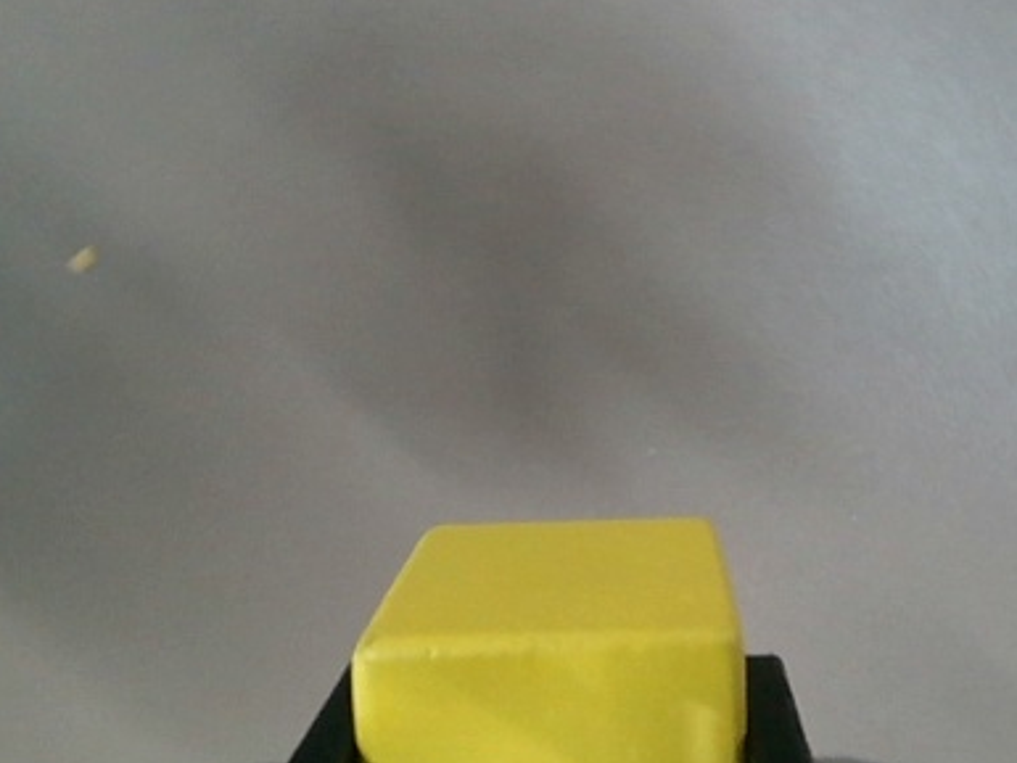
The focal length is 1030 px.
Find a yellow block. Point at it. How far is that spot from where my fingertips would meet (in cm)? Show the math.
Where the fingertips would meet: pixel (565, 706), depth ≈ 16.4 cm
Yellow block: pixel (548, 671), depth ≈ 12.7 cm
Forward = object depth - fingertip depth = 12.7 - 16.4 = -3.7 cm
Right of the fingertips ≈ 0.0 cm
Down from the fingertips ≈ -1.8 cm
Distance = √(forward² + right² + down²) = √((-3.7)² + 0.0² + (-1.8)²) = 4.1 cm
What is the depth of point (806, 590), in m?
0.30
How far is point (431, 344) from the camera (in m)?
0.30
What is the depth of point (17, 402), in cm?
31.4
